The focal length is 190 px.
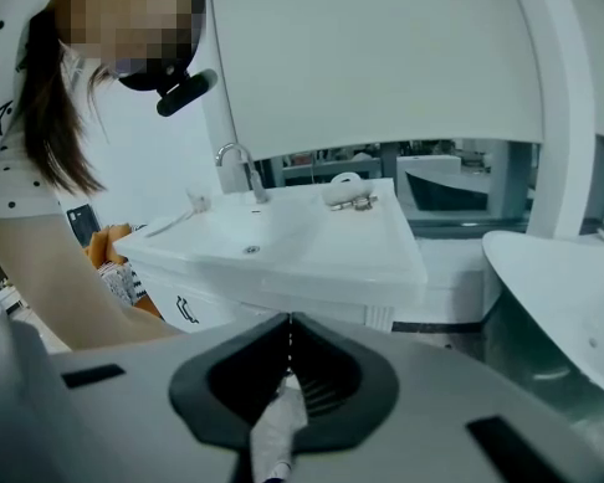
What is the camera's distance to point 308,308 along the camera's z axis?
0.37 m

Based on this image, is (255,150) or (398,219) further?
(255,150)

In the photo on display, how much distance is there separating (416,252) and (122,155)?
202.2 cm

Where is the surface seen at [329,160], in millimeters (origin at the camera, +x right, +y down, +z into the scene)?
(241, -673, 1474)

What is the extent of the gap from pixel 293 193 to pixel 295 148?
28.6cm

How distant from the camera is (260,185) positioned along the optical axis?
2.320 ft

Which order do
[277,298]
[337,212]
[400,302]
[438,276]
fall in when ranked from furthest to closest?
1. [438,276]
2. [337,212]
3. [277,298]
4. [400,302]

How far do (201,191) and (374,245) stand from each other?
0.88m

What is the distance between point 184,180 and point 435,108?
1364 mm

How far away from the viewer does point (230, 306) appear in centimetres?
47.8

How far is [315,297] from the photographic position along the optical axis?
307 mm

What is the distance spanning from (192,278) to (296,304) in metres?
0.32

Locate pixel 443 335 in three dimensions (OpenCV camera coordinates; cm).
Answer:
(75.8, 52.9, 85.4)

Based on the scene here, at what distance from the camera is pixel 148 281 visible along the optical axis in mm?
664

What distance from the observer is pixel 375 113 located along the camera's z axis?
680 millimetres

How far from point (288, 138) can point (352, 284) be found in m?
0.83

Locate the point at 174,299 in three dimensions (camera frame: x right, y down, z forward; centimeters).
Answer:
(-47.9, 23.6, 62.5)

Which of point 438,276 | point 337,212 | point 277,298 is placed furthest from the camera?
point 438,276

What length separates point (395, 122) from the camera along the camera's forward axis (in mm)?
674

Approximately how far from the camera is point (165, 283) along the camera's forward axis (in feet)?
1.93

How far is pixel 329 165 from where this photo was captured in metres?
1.44

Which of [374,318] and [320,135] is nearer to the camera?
[374,318]
